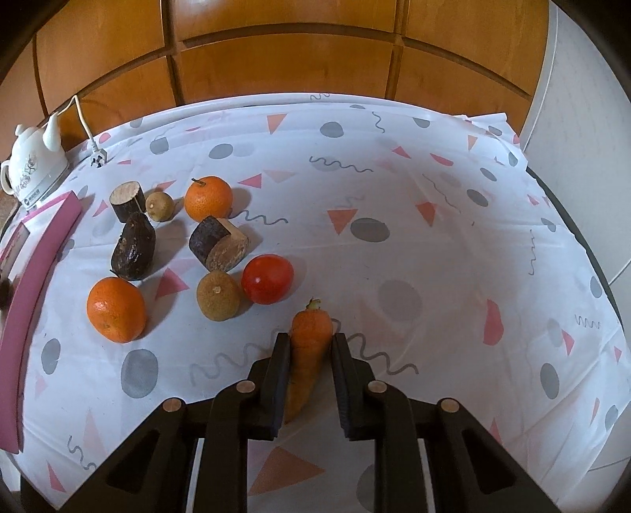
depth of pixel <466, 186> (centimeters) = 24
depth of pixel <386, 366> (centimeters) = 12
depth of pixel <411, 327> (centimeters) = 13
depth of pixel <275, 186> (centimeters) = 21
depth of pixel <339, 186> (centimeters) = 22
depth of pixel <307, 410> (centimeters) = 11
